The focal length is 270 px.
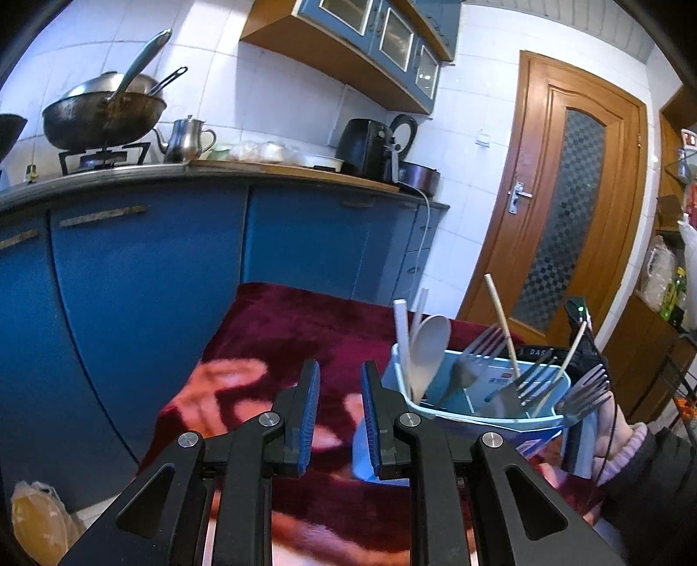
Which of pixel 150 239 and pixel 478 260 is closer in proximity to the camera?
pixel 150 239

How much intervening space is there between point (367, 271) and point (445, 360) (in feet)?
2.663

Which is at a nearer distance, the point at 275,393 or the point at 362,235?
the point at 275,393

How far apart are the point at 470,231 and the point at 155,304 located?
4.814ft

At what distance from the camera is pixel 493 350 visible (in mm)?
177

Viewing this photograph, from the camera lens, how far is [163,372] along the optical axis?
1.505 feet

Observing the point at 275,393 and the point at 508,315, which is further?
the point at 508,315

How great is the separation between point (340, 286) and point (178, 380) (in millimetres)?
567

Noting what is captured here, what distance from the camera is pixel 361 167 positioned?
1015mm

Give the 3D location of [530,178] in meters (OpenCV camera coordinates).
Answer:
(0.973, -0.621, 1.039)

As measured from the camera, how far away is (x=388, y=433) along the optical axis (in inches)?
2.87

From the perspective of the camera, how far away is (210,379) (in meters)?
0.247

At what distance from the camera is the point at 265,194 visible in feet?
1.643

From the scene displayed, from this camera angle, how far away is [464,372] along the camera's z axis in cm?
18.4

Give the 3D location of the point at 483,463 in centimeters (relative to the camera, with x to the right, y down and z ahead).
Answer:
(3.9, 4.5, 5.6)

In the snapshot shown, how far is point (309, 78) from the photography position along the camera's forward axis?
89.7 cm

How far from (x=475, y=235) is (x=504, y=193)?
302 mm

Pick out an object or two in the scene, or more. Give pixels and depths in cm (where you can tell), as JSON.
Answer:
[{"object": "wok", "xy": [103, 116]}, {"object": "pale spoon", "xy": [429, 353], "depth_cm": 17.2}, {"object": "dark red cloth", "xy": [279, 331], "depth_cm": 35.4}, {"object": "light blue utensil caddy", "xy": [484, 412]}, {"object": "wooden door", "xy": [566, 205]}]
